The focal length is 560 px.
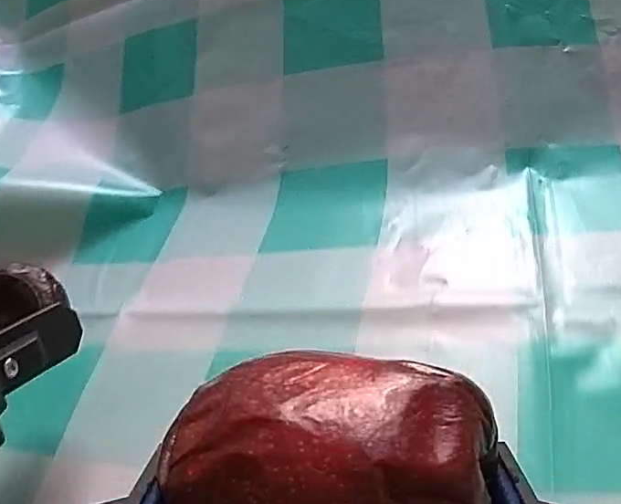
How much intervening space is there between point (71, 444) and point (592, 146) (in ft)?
0.85

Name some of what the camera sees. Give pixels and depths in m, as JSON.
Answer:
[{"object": "dark fruit", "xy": [15, 293], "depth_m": 0.180}, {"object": "large red apple", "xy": [330, 486], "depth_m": 0.077}]

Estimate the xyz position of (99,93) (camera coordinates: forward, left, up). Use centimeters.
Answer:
(34.9, 14.1, 10.9)

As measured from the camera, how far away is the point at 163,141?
325mm

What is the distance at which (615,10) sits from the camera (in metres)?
0.24

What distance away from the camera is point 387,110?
27.9 cm

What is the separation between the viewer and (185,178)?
31.5 centimetres

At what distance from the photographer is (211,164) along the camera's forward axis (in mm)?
310

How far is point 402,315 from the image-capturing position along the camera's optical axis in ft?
0.65

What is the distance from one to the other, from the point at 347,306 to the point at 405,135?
0.11 m

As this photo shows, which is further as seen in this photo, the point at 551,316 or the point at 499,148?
the point at 499,148

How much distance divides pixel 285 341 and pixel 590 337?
0.353 ft

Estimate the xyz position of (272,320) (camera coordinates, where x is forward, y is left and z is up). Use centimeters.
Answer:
(21.4, 1.5, -2.6)

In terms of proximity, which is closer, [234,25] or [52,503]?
[52,503]

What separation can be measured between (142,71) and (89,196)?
0.09 m

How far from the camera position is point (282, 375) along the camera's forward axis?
0.310 feet

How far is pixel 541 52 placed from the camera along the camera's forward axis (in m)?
0.26

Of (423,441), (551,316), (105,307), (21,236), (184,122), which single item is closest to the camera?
(423,441)
